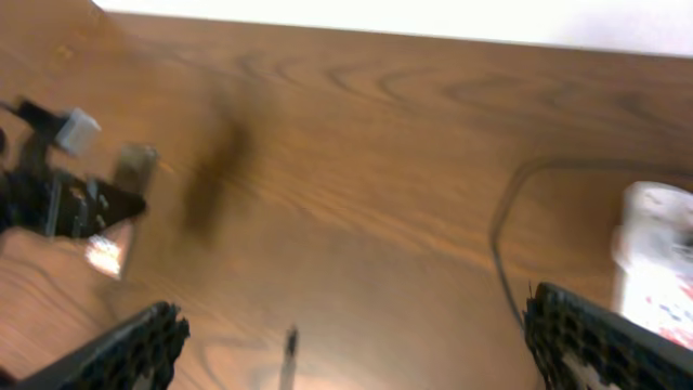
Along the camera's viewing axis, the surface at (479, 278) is 41.9 centimetres out.
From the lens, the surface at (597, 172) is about 42.9 centimetres away.
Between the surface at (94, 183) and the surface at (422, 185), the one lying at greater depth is the surface at (422, 185).
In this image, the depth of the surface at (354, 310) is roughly 44.4 centimetres.
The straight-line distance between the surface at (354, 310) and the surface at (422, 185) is 18.8 centimetres.
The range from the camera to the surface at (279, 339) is 45.6 centimetres.
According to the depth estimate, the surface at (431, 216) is 46.2 centimetres from the camera.
